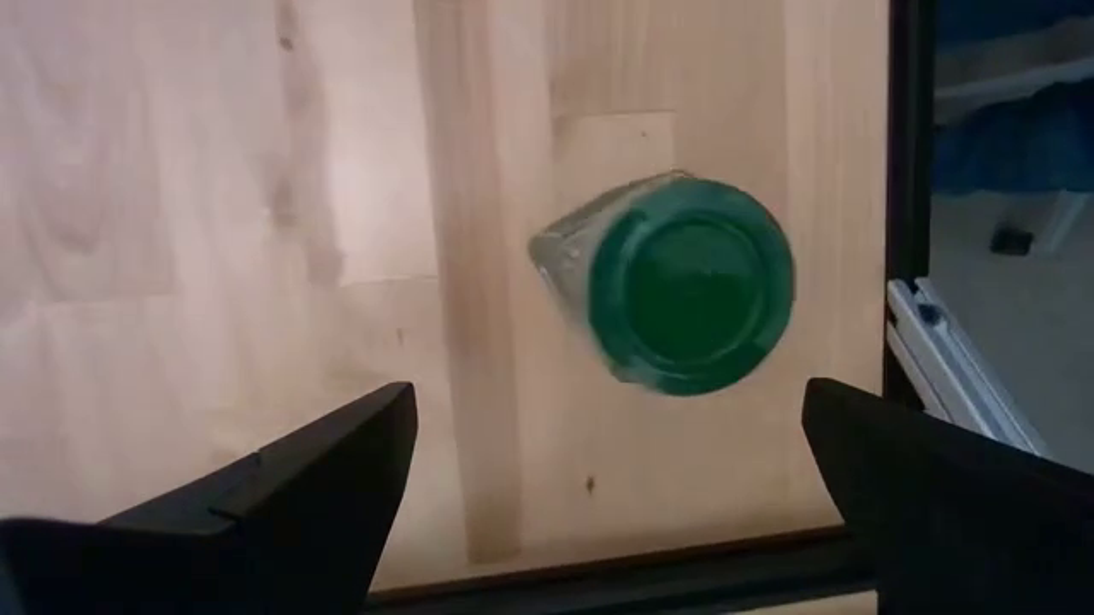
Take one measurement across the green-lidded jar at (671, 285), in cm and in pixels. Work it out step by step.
Actual size ≈ 4.4 cm
Opposite edges: (593, 336), (773, 220)
Apparent size = √((773 − 593)² + (336 − 220)²) = 214 px
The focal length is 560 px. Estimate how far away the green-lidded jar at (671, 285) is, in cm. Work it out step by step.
Depth = focal length × actual size / apparent size = 560 × 4.4 / 214 = 11.5 cm
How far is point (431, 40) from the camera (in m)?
0.20
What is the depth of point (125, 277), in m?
0.20
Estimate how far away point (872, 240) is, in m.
0.23
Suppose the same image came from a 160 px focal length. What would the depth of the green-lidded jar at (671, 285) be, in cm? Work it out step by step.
Depth = focal length × actual size / apparent size = 160 × 4.4 / 214 = 3.3 cm
